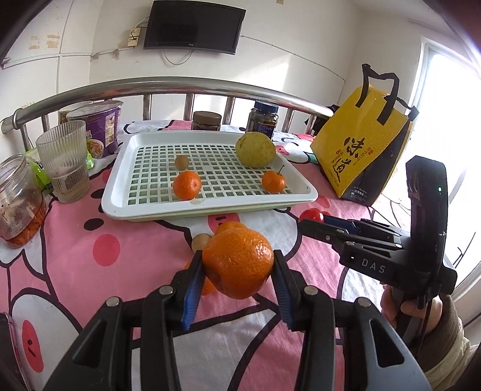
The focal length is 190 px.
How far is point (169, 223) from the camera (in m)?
0.221
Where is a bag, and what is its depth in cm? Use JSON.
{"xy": [358, 148], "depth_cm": 32.1}
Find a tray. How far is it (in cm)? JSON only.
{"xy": [137, 193], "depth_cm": 23.0}
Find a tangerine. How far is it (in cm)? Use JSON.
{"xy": [237, 258], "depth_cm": 9.2}
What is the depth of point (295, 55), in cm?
128.0
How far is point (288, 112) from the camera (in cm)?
66.9
